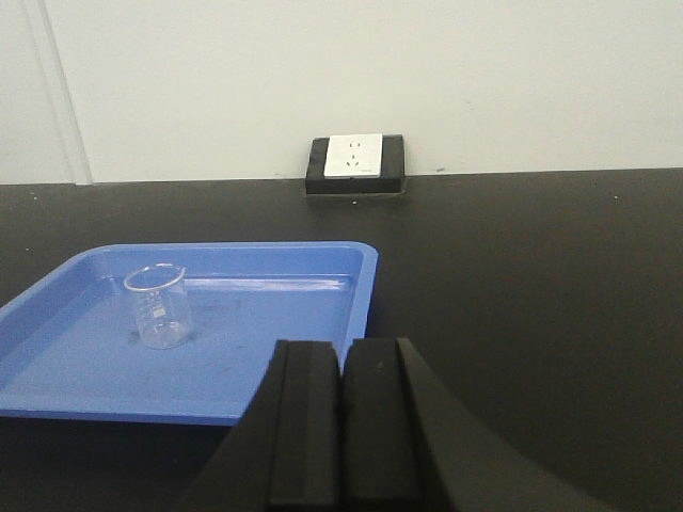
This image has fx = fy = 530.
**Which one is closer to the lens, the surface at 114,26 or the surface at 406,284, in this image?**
surface at 406,284

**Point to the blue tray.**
267,321

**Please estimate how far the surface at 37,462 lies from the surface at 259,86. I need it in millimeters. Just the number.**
648

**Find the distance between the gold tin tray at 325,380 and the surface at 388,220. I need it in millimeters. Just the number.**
gold tin tray not found

